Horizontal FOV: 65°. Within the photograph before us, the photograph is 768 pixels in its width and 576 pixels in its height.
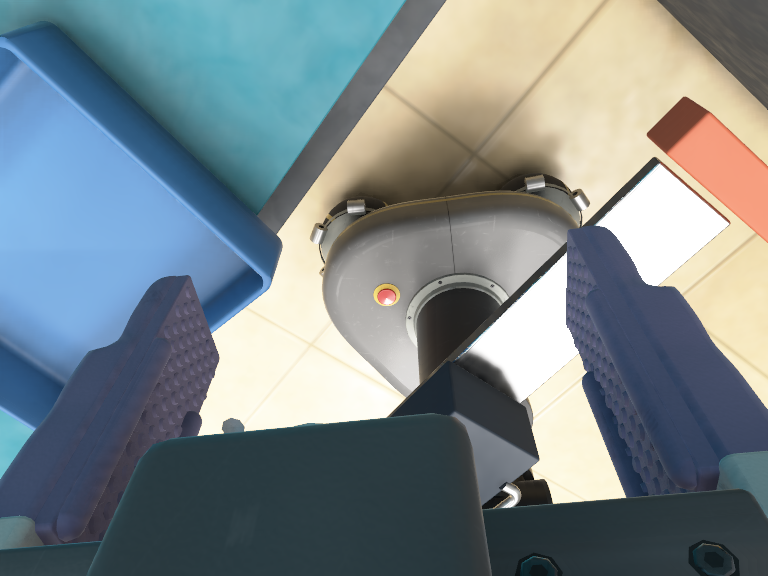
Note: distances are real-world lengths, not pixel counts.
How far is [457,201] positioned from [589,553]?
997mm

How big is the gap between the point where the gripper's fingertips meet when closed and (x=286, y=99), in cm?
26.0

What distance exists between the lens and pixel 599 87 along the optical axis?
1136 mm

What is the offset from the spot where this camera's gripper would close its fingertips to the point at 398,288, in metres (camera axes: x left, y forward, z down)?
(-0.026, 0.914, -0.002)

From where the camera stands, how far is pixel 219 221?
1.231 ft

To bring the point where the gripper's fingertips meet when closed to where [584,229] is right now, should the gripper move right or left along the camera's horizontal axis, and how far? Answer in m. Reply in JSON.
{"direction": "right", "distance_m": 0.048}

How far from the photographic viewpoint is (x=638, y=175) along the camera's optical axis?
0.379 metres

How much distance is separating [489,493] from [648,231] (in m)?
0.218

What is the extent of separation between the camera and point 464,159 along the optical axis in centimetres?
121.4

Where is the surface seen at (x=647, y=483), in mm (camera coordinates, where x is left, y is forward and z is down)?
(-46, 106, 34)

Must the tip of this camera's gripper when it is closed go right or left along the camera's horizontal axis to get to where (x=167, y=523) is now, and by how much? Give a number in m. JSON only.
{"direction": "left", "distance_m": 0.017}

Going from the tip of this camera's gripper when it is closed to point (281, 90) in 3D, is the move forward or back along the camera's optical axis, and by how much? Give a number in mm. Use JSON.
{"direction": "forward", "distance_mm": 219}

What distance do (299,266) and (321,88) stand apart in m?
0.989

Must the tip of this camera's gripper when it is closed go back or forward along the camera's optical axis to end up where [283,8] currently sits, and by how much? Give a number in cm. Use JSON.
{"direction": "forward", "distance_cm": 19.4}

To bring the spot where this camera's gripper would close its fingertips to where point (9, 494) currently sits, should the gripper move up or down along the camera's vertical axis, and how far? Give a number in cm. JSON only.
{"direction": "down", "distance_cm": 3.1}

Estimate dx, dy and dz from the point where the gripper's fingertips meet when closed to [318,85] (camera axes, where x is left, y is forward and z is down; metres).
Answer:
(0.040, 0.218, -0.128)

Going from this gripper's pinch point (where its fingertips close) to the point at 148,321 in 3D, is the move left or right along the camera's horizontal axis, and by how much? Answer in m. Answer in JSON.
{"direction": "left", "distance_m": 0.053}

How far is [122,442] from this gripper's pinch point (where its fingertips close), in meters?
0.072

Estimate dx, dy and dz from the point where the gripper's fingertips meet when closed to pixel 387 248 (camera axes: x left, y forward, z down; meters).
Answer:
(-0.007, 0.871, -0.070)

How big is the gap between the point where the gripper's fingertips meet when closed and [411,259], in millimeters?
885
